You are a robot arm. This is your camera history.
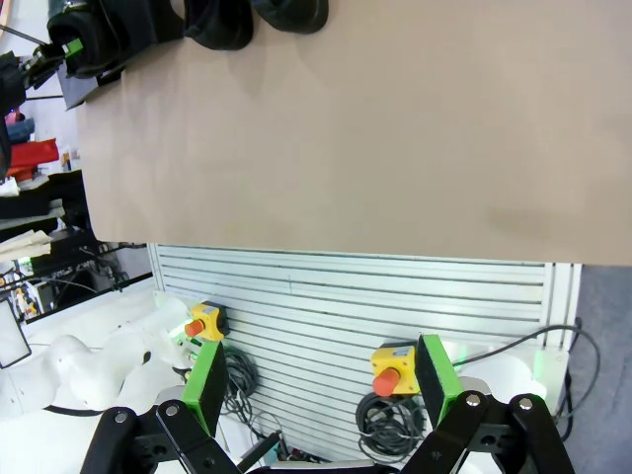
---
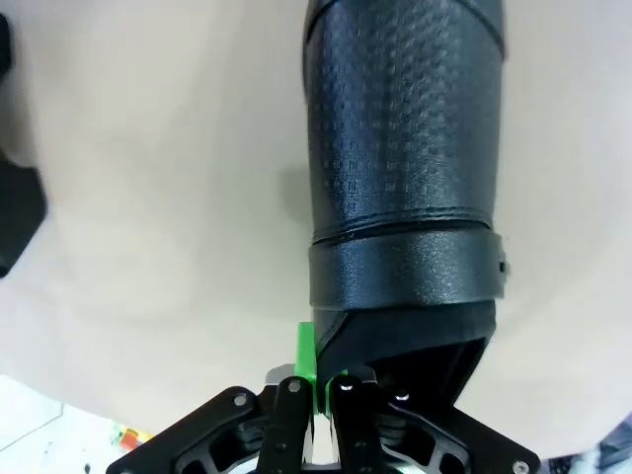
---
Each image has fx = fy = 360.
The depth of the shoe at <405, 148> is 4 inches.
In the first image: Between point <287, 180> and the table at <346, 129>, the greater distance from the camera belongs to point <287, 180>.
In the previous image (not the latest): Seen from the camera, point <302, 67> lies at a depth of 17 inches.
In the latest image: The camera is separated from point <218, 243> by 9 inches.
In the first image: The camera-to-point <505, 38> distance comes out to 12 inches.
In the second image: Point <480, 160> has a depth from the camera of 5 inches.
